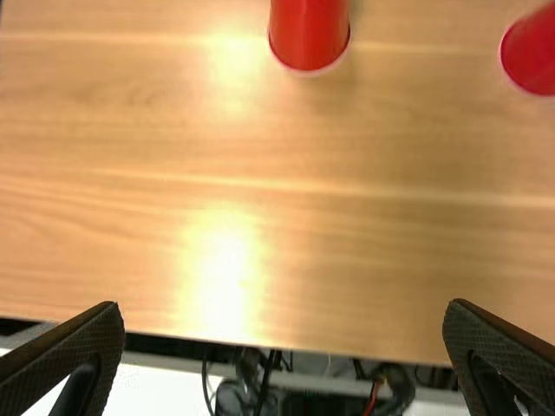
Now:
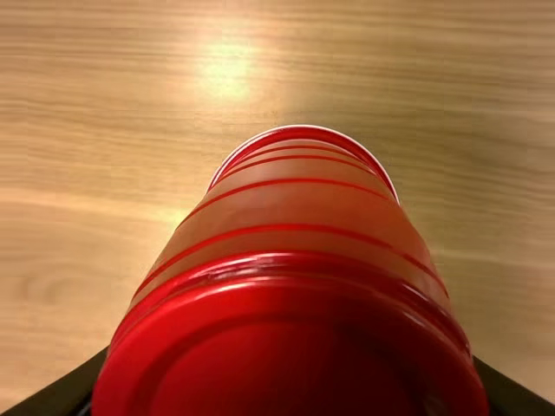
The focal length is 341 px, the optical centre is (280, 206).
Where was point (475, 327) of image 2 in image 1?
[442, 98]
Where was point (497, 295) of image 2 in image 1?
[454, 75]
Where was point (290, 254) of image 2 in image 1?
out of view
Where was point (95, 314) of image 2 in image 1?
[181, 111]
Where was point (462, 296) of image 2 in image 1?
[431, 78]
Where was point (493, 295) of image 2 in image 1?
[452, 76]
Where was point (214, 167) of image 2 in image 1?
[259, 9]
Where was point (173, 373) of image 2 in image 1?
out of view
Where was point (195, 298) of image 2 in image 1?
out of view
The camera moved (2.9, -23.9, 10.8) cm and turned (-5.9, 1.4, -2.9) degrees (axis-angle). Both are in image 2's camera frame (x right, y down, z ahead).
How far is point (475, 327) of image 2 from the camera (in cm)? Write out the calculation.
Match in image 1: (442, 98)
Lens distortion: small
Without the rotation = (442, 98) rotated by (5.9, -1.4, 2.9) degrees = (444, 68)
Parallax in y = 68 − 327 = -259 px
Pixels from centre = 68 − 206 = -138 px
Depth = (focal length × move down − pixels from centre × move ahead) ÷ parallax = (341 × (-23.9) − (-138) × 10.8) ÷ (-259) = (-8149.9 − (-1490.4)) ÷ (-259) = -6659.5 ÷ (-259) = 25.7 cm
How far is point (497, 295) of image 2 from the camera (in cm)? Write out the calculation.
Match in image 1: (454, 75)
Lens distortion: small
Without the rotation = (454, 75) rotated by (5.9, -1.4, 2.9) degrees = (459, 44)
Parallax in y = 44 − 295 = -251 px
Pixels from centre = 44 − 206 = -162 px
Depth = (focal length × move down − pixels from centre × move ahead) ÷ parallax = (341 × (-23.9) − (-162) × 10.8) ÷ (-251) = (-8149.9 − (-1749.6)) ÷ (-251) = -6400.3 ÷ (-251) = 25.5 cm
